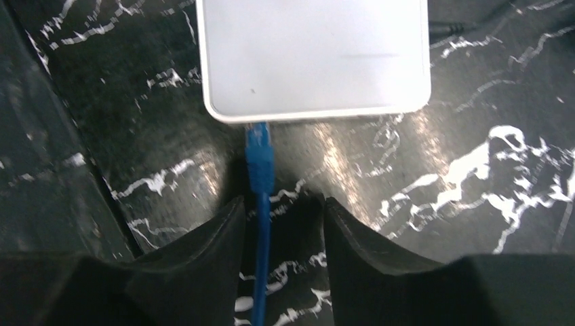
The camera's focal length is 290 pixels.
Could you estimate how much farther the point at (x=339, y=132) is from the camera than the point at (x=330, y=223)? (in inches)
~1.2 inches
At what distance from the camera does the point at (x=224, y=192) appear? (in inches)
~6.0 inches
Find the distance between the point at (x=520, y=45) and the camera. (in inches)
~6.3 inches
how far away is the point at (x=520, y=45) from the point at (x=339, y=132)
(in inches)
~4.4 inches
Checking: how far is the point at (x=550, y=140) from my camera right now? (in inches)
~6.5 inches
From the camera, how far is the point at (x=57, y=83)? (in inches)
~5.7 inches
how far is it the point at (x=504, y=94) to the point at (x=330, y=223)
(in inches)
~4.9 inches
